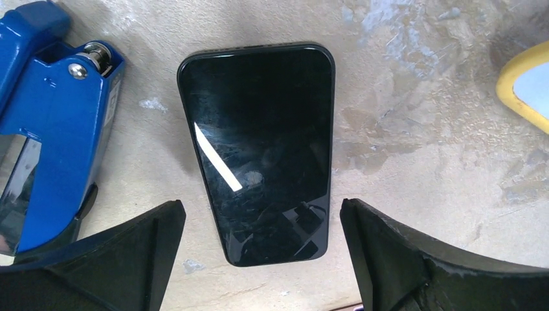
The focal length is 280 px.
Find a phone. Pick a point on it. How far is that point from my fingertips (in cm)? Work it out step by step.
Where the fingertips would meet: at (264, 205), depth ≈ 14.8 cm
Phone: at (256, 90), depth ≈ 12.8 cm
Ahead = object depth - fingertip depth = 12.8 - 14.8 = -2.0 cm
Right of the fingertips ≈ -0.2 cm
Down from the fingertips ≈ -5.6 cm
Total distance = √(ahead² + right² + down²) = √((-2.0)² + (-0.2)² + (-5.6)²) = 5.9 cm
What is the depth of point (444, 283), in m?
0.06
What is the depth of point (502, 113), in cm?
15.1
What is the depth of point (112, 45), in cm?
11.9
